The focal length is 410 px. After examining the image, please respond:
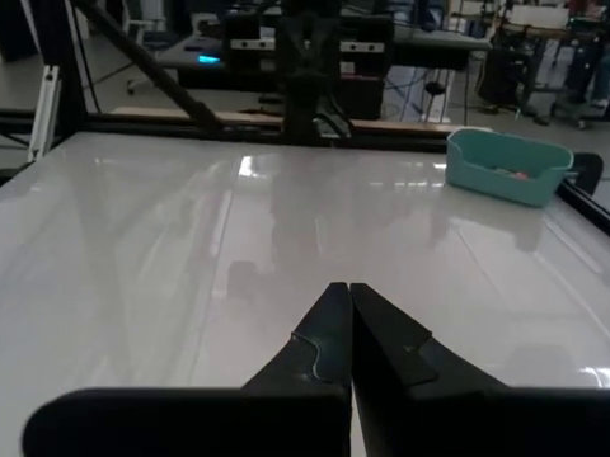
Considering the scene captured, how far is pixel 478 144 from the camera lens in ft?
2.002

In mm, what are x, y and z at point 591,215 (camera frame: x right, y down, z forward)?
(358, -17, 514)

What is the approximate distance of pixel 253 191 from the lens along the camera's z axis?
1.713 ft

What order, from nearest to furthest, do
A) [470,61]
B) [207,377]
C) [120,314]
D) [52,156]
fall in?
[207,377] < [120,314] < [52,156] < [470,61]

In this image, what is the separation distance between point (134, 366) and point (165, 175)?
0.319m

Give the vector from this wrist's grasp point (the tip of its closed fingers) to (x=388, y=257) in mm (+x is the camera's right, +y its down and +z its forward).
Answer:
(73, 10, 307)

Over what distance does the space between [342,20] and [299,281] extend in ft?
0.972

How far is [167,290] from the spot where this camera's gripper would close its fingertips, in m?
0.274

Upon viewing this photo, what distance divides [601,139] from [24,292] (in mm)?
4461

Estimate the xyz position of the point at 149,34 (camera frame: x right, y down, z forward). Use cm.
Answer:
(-145.6, -181.2, 385.6)

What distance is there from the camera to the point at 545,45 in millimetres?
4250

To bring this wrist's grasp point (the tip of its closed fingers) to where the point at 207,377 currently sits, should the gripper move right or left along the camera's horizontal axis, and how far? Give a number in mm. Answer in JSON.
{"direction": "left", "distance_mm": 75}

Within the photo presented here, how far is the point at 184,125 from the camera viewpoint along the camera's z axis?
2.263 ft

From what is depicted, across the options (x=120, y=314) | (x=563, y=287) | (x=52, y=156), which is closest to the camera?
(x=120, y=314)

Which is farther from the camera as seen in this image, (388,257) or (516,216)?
(516,216)

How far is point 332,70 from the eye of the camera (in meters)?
0.465

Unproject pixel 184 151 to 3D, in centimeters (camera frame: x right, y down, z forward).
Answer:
(-18.0, -11.5, 62.2)

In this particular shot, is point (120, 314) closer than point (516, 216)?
Yes

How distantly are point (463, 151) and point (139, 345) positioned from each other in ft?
1.683

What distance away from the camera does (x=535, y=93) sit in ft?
15.268

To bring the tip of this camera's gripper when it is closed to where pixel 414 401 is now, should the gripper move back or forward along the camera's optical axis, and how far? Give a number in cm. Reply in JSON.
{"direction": "back", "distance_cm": 5.3}

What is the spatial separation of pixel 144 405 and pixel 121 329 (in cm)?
30.4

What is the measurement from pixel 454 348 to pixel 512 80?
4759 millimetres

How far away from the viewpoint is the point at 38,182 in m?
0.503

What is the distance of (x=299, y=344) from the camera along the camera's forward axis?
0.234 ft

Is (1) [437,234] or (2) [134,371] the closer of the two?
(2) [134,371]

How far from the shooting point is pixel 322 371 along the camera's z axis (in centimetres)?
6.2
